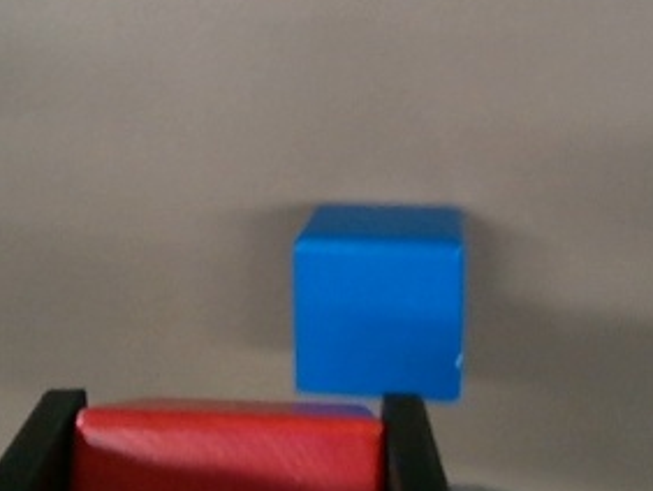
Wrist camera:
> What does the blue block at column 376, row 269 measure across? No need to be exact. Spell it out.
five centimetres
